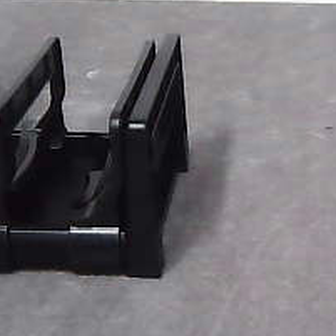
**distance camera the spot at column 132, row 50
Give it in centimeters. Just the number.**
63.5

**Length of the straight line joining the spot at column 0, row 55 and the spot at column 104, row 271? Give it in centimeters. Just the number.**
31.5

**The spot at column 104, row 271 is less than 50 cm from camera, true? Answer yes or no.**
Yes.

